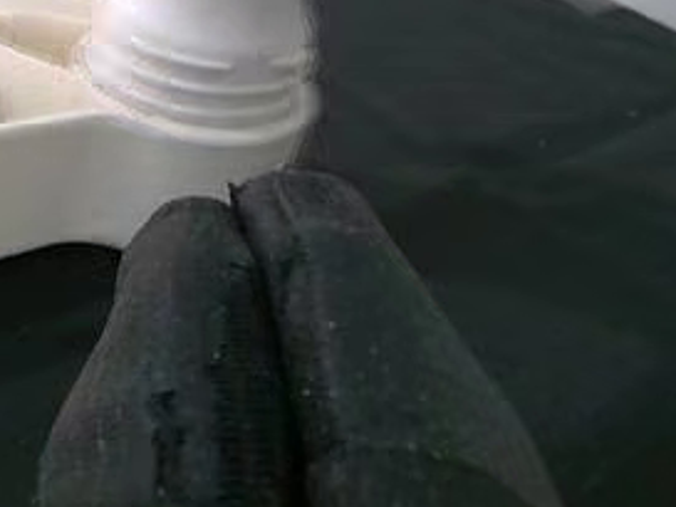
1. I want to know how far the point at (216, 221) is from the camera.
8 centimeters
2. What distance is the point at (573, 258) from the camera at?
33 centimeters
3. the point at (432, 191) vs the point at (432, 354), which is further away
The point at (432, 191)
